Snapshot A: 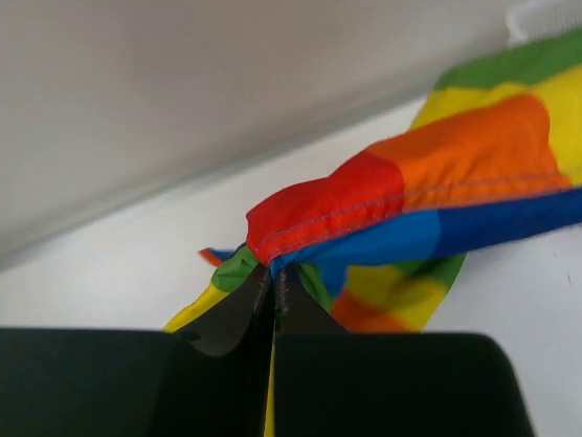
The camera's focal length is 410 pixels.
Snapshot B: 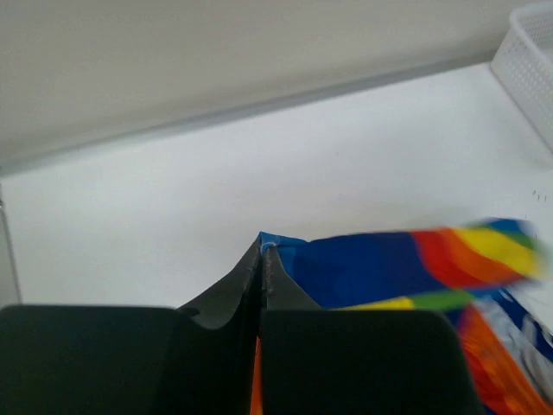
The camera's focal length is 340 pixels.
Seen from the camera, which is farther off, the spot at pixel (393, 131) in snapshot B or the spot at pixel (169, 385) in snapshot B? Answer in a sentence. The spot at pixel (393, 131) in snapshot B is farther.
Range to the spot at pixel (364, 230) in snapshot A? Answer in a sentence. I'd estimate 136 mm.
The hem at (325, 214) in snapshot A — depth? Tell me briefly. 131 mm, roughly.
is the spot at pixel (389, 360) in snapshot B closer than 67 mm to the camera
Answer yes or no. yes
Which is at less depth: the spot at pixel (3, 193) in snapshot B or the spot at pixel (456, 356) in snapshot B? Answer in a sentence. The spot at pixel (456, 356) in snapshot B is nearer the lens.
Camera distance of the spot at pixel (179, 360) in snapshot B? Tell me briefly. Roughly 37 mm.
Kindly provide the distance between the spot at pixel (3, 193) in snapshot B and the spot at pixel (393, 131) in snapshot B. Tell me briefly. Around 598 mm, point to point.
